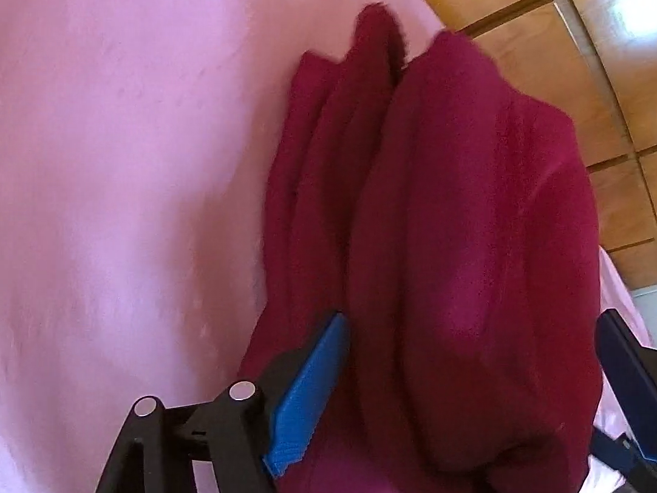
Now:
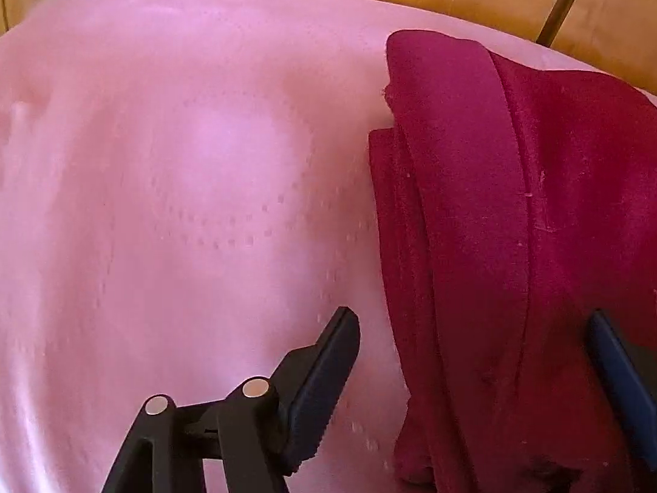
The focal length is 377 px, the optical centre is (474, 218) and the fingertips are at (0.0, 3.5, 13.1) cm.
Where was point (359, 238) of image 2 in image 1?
[255, 142]
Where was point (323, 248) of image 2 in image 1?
[222, 140]
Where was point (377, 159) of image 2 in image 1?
[307, 81]
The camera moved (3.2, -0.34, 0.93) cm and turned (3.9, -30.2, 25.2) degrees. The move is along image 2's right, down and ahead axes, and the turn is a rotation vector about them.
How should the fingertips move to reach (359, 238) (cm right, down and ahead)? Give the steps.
In image 1: (255, 142)
Lens distortion: too large to triangulate
Depth by eye ≈ 14.5 cm
Right of the camera ≈ -4.6 cm
Down from the camera ≈ 0.8 cm
Offset = (right, down, depth) - fingertips = (-4.6, 0.8, 14.5) - (0.0, 3.5, 13.1) = (-4.6, -2.7, 1.4) cm
If I closed now, would that point be between the fingertips? no
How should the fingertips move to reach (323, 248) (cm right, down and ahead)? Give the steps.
In image 1: (222, 140)
Lens distortion: too large to triangulate
Depth by eye ≈ 13.7 cm
Right of the camera ≈ -5.8 cm
Down from the camera ≈ 1.2 cm
Offset = (right, down, depth) - fingertips = (-5.8, 1.2, 13.7) - (0.0, 3.5, 13.1) = (-5.8, -2.3, 0.6) cm
If I closed now, would that point be between the fingertips? no
